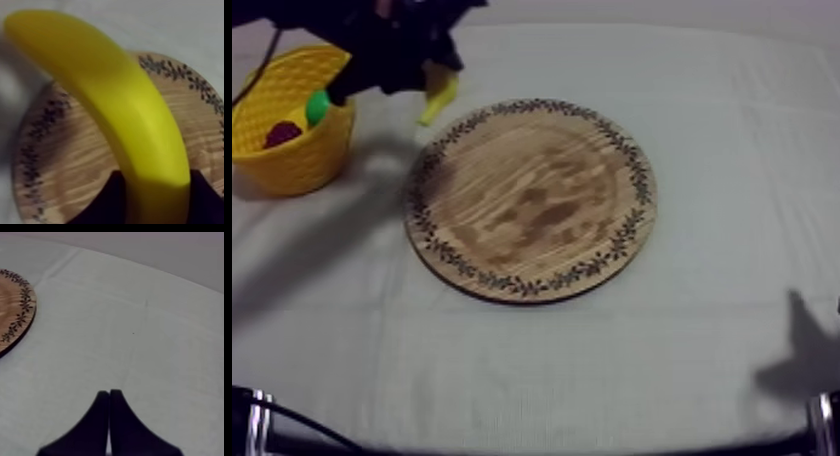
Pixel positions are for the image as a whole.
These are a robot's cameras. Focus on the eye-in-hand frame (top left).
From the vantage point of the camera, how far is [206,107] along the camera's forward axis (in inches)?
14.80

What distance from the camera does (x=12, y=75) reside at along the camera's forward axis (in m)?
0.313

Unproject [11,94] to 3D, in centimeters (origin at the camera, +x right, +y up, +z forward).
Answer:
(-12.4, 2.1, 31.2)

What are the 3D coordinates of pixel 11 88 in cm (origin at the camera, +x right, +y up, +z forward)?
(-12.5, 2.8, 31.2)

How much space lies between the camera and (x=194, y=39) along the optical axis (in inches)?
15.87

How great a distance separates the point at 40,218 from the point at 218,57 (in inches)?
14.51

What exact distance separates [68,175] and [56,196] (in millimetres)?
31

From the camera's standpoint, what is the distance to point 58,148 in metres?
0.320

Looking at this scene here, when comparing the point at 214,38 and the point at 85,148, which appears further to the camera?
the point at 214,38

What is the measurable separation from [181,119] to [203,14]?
194 millimetres

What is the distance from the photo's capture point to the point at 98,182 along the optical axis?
33.3 cm

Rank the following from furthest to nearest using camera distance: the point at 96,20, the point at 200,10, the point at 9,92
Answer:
the point at 200,10 > the point at 96,20 > the point at 9,92

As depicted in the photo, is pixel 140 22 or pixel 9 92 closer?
pixel 9 92

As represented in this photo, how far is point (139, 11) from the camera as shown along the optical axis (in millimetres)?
378

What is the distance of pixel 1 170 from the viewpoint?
299 mm

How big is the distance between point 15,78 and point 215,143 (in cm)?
29.7

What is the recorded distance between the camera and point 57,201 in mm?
315
